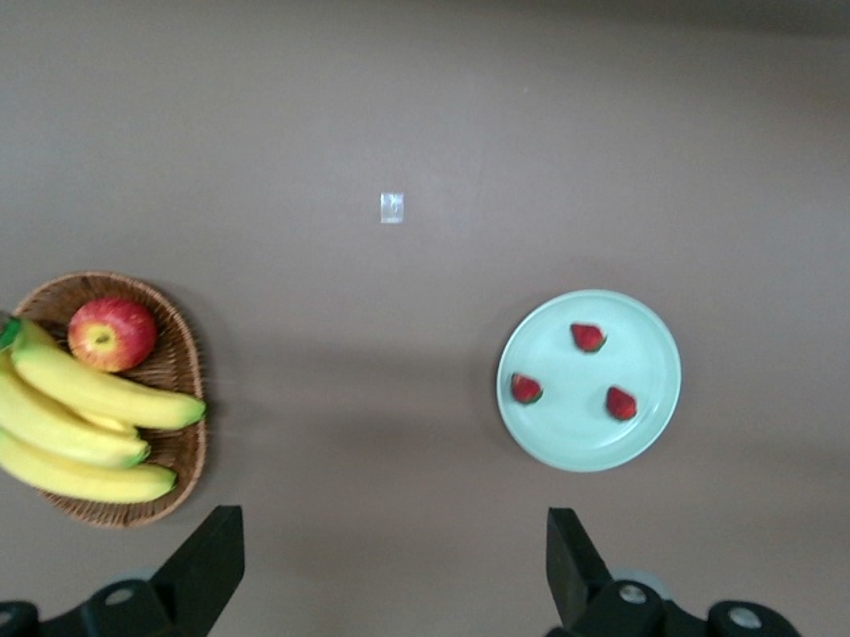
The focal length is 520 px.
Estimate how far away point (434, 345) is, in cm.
56.1
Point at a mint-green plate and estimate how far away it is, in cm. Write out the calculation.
Position in the image: (567, 430)
Edges: (497, 380), (680, 380)
Apparent span = 680 − 497 = 183 px
True span ≈ 19.6 cm
Depth = focal length × true span / apparent span = 520 × 19.6 / 183 = 55.7 cm
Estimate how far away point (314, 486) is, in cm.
57.9
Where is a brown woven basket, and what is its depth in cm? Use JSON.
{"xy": [173, 365], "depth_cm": 54.6}
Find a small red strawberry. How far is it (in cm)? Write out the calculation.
Position in the image: (589, 337)
Edges: (573, 336), (605, 340)
Apparent span = √((605 − 573)² + (340 − 336)²) = 32 px
True span ≈ 3.2 cm
Depth = focal length × true span / apparent span = 520 × 3.2 / 32 = 52.0 cm
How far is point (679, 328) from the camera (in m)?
0.56
